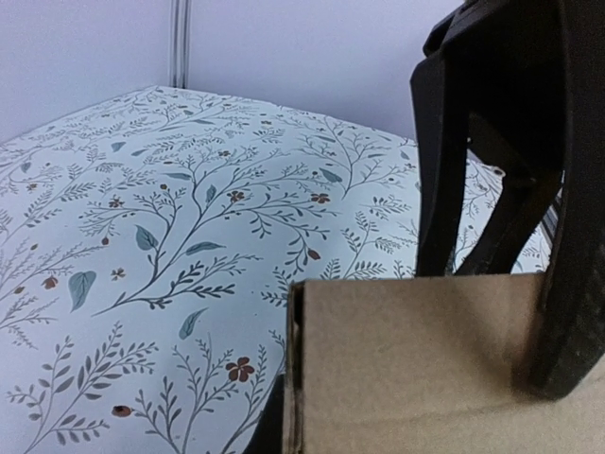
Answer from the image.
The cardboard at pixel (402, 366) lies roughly 5.5 cm from the fingertips.
